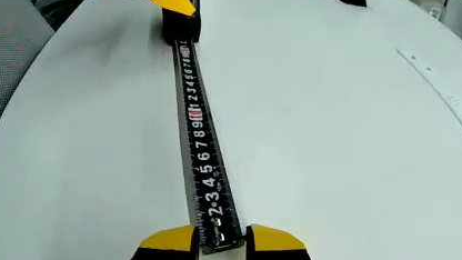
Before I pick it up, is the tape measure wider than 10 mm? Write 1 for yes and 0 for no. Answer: 1
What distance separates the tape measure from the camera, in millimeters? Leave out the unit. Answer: 119
